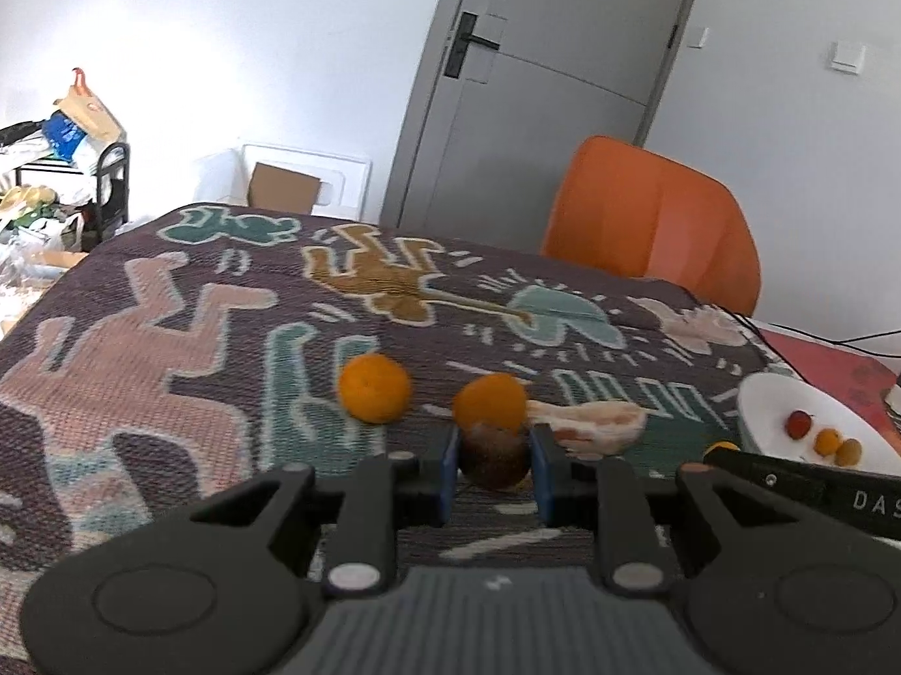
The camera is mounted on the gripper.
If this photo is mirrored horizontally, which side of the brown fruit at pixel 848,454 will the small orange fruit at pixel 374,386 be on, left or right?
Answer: right
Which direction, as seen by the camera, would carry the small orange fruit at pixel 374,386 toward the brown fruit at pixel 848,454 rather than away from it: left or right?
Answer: right
